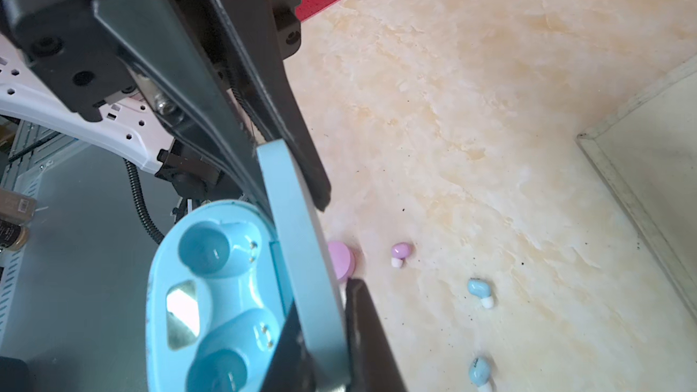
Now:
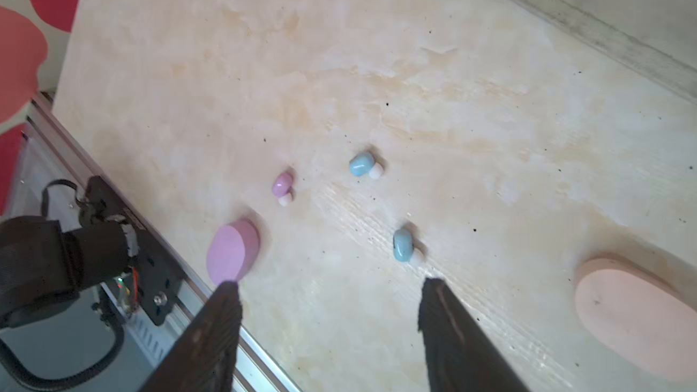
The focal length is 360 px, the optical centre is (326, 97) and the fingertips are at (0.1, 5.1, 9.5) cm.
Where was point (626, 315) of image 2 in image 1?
out of view
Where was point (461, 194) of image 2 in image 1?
[549, 372]
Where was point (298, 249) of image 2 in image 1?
[382, 304]
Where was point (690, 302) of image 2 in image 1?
out of view
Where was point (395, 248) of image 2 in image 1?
[473, 370]
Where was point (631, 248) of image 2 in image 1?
out of view
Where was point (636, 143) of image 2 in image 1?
out of view
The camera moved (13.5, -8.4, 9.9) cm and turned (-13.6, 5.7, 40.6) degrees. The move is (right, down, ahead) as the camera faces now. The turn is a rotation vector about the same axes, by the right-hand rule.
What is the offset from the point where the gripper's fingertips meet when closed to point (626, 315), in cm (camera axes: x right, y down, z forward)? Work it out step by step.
In image 1: out of view, so can't triangulate
Estimated depth ≈ 19.1 cm
Right of the camera ≈ 15.9 cm
Down from the camera ≈ 10.8 cm
Offset = (right, down, depth) - fingertips = (15.9, 10.8, 19.1) - (0.1, 5.1, 9.5) = (15.8, 5.7, 9.6) cm
Would closing now pinch that exact spot? no
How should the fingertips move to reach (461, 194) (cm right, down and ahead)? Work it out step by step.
In image 1: (549, 372)
Lens distortion: small, but non-square pixels can throw off triangulation
Estimated depth ≈ 25.8 cm
Right of the camera ≈ 9.7 cm
Down from the camera ≈ 6.5 cm
Offset = (right, down, depth) - fingertips = (9.7, 6.5, 25.8) - (0.1, 5.1, 9.5) = (9.6, 1.4, 16.3) cm
Would closing now pinch that exact spot? no
